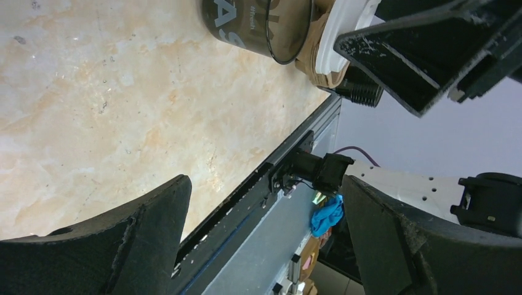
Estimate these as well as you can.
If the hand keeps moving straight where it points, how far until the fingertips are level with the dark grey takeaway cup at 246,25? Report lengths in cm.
16.0cm
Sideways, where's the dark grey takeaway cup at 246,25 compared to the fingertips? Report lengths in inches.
left: 0.7in
